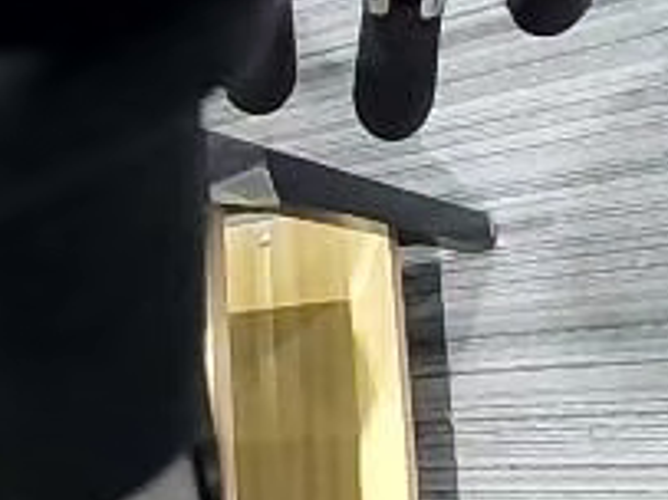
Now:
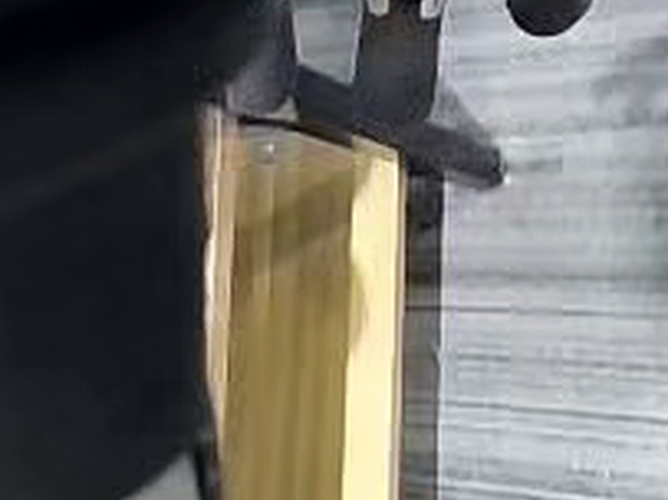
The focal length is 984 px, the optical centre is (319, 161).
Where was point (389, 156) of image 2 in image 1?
[382, 231]
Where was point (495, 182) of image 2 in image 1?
[488, 244]
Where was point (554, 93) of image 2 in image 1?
[536, 152]
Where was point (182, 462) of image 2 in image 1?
on the gripper
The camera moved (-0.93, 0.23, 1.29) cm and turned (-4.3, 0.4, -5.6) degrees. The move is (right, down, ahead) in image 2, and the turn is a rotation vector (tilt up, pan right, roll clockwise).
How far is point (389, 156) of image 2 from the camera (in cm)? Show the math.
Same point in image 1: (382, 231)
Lens distortion: small
Corrected for the turn = (382, 231) rotated by (4.3, -0.4, 5.6) degrees = (371, 163)
Disparity in x = 371 − 389 = -18 px
Pixels from centre = 371 − 319 = 52 px
Depth = (focal length × move right − pixels from centre × move ahead) ÷ disparity = (984 × (-0.93) − 52 × 1.29) ÷ (-18) = (-915.12 − 67.08) ÷ (-18) = -982.2 ÷ (-18) = 54.6 cm
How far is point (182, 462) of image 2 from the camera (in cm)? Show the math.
Same point in image 1: it moves with the camera, so can't triangulate
Depth ≈ 6.4 cm
